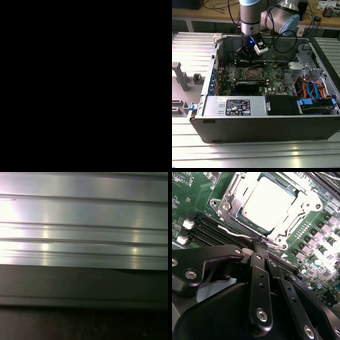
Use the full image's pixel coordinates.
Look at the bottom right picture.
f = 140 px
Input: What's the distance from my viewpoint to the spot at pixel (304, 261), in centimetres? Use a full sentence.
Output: The camera is separated from the spot at pixel (304, 261) by 18.3 centimetres.
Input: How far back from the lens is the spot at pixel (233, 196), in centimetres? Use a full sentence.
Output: The camera is separated from the spot at pixel (233, 196) by 13.6 centimetres.
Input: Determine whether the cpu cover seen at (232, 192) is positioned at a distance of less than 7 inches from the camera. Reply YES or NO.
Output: YES.
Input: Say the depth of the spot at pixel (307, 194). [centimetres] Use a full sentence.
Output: The range from the camera to the spot at pixel (307, 194) is 14.0 centimetres.
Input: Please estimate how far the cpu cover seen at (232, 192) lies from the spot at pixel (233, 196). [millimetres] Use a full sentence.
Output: Taking depth into account, the cpu cover seen at (232, 192) and the spot at pixel (233, 196) are 4 millimetres apart.
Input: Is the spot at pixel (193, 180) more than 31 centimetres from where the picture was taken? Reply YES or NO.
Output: NO.
